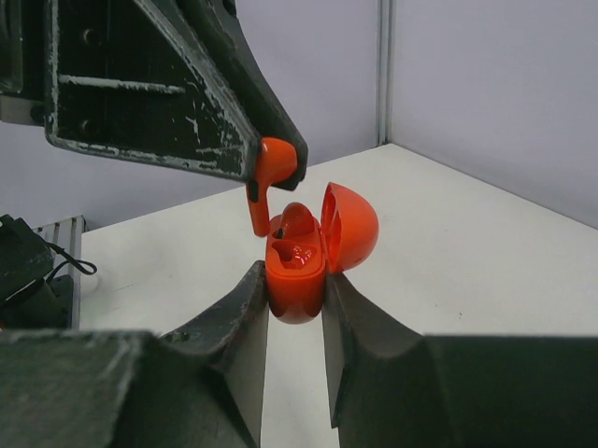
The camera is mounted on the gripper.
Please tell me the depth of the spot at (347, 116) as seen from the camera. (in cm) 89.3 cm.
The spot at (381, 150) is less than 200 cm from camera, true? Yes.
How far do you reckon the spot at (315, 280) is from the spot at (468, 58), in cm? 70.6 cm.
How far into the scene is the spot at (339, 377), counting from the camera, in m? 0.088 m.
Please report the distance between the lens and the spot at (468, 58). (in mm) 665 mm.
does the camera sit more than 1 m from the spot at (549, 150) No.
